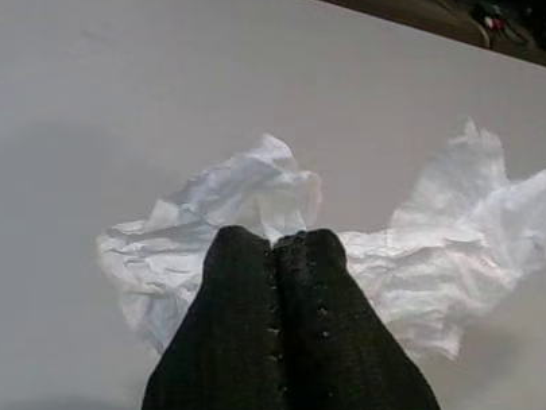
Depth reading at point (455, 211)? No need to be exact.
~14cm

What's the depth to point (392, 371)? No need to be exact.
~6cm

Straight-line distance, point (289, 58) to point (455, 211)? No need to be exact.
~31cm

